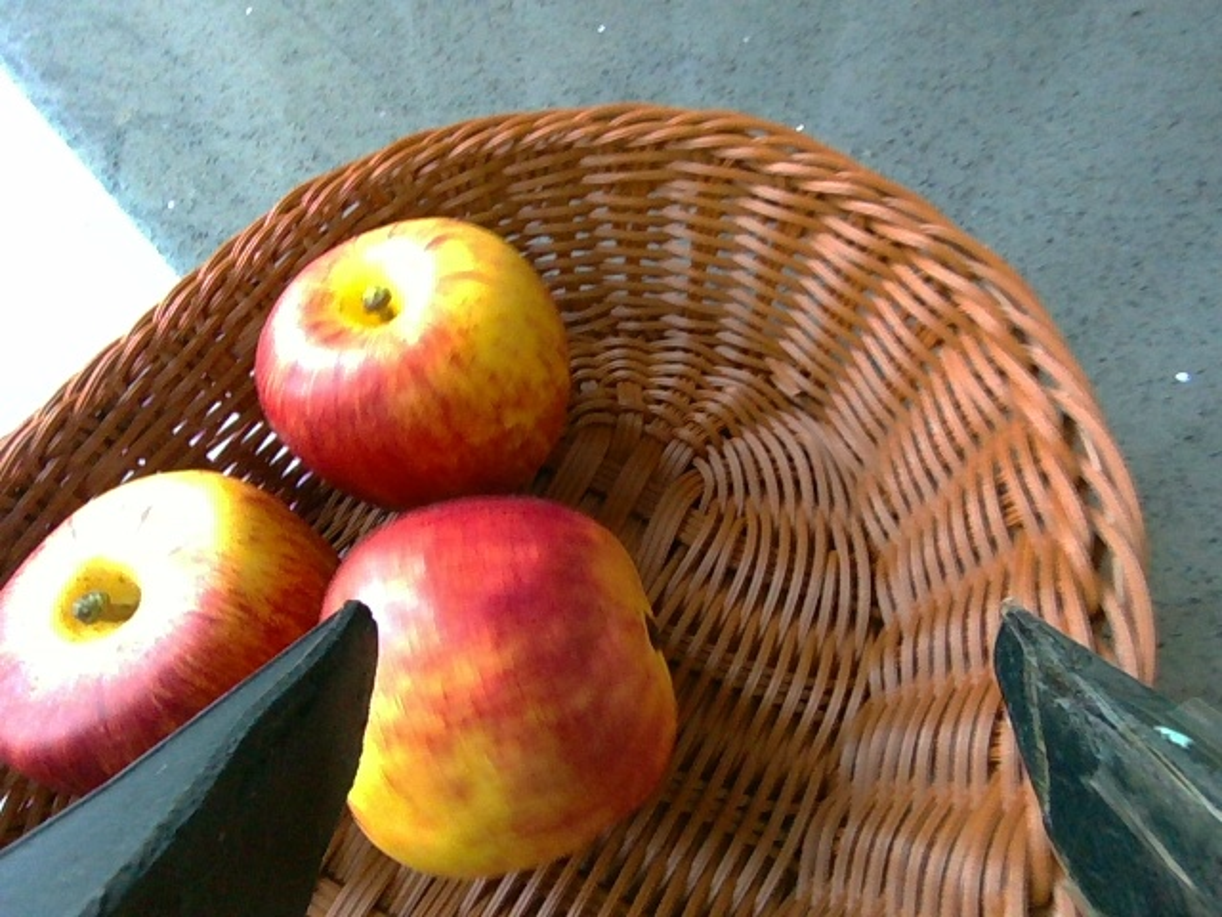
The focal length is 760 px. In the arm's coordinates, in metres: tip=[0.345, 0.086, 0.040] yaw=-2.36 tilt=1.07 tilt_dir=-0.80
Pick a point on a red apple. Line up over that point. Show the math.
Red apple: at (520, 734)
Spot straight below the gripper: (647, 714)
Error right in the image: about -0.023 m
Error up in the image: about -0.006 m
Image right, in the arm's axes = (cos(yaw), sin(yaw)) = (cos(-2.36), sin(-2.36)) = (-0.710, -0.704)
Image up, in the arm's axes = (-sin(yaw), cos(yaw)) = (0.704, -0.710)
Move = error right * image right + error up * image up = -0.023 * (-0.710, -0.704) + (-0.006) * (0.704, -0.710) = (0.012, 0.020) m
Target = tip + move = (0.345, 0.086) + (0.012, 0.020) = (0.357, 0.106) m
Distance to move = sqrt(0.012^2 + 0.020^2) = 0.023 m
Lined up before moving (within 0.02 m)? 0.023 >= 0.02, so no
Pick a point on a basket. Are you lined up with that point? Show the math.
Basket: at (837, 438)
Spot straight below the gripper: (647, 714)
Error right in the image: about 0.063 m
Error up in the image: about 0.093 m
Image right, in the arm's axes = (cos(yaw), sin(yaw)) = (cos(-2.36), sin(-2.36)) = (-0.710, -0.704)
Image up, in the arm's axes = (-sin(yaw), cos(yaw)) = (0.704, -0.710)
Move = error right * image right + error up * image up = 0.063 * (-0.710, -0.704) + 0.093 * (0.704, -0.710) = (0.021, -0.110) m
Target = tip + move = (0.345, 0.086) + (0.021, -0.110) = (0.366, -0.024) m
Distance to move = sqrt(0.021^2 + (-0.110)^2) = 0.112 m
Lined up (within 0.02 m)? 0.112 >= 0.02, so no
